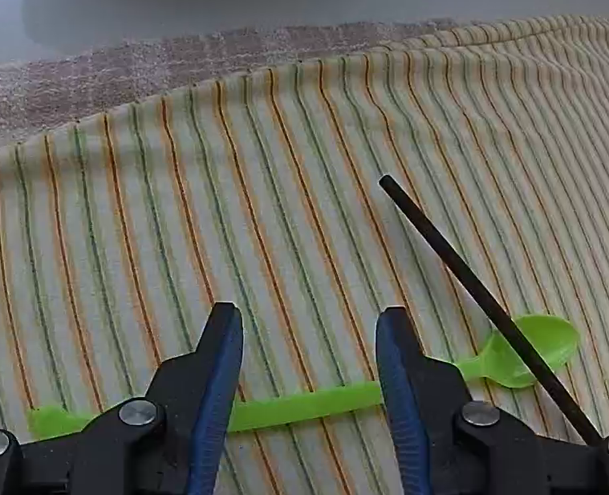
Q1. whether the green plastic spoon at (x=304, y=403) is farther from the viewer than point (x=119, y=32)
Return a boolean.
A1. False

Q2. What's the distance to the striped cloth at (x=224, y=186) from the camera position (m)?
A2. 0.148 meters.

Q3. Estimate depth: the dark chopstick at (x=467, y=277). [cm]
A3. 15.5 centimeters.

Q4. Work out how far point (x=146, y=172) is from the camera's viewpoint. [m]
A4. 0.142 meters.

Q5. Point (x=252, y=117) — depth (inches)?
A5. 6.2 inches.

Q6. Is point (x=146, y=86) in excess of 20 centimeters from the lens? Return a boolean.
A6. False

